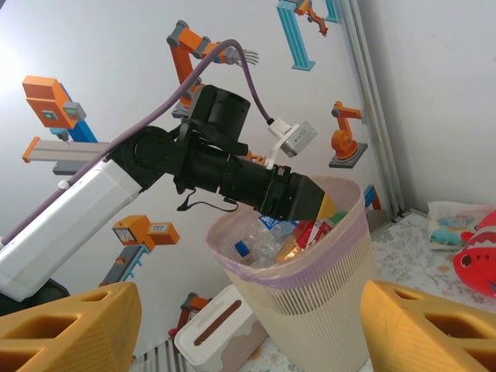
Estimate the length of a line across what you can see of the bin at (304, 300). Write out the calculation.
Physical span ≈ 22.0 cm
Edge pixels: (252, 309), (374, 257)
Apparent span = √((374 − 252)² + (309 − 257)²) = 133 px
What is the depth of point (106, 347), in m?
0.074
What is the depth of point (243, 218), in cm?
62.1
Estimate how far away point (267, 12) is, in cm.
65.7
